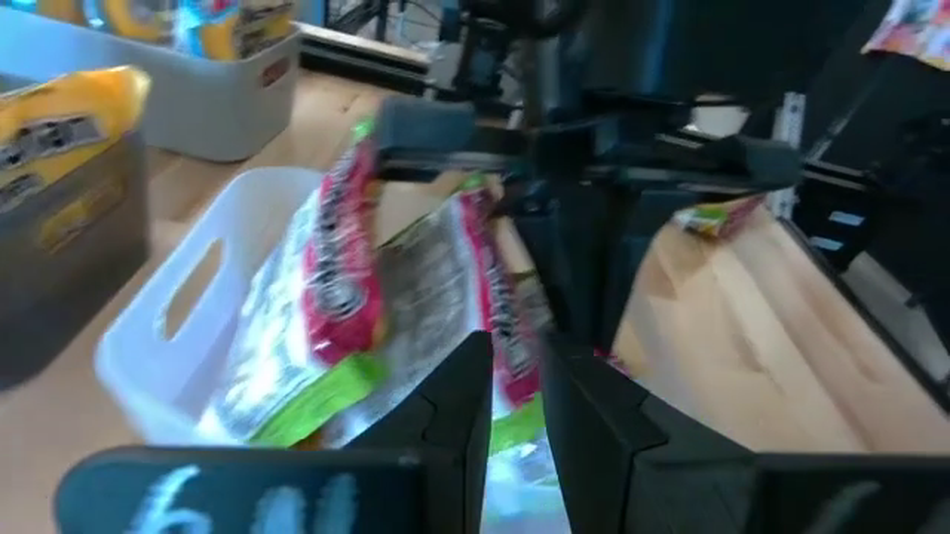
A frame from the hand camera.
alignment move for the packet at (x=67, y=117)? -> Left by 18.1 cm, then up by 4.8 cm.
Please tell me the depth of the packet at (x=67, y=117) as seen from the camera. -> Around 19.7 cm.
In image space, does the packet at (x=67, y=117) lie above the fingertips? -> Yes.
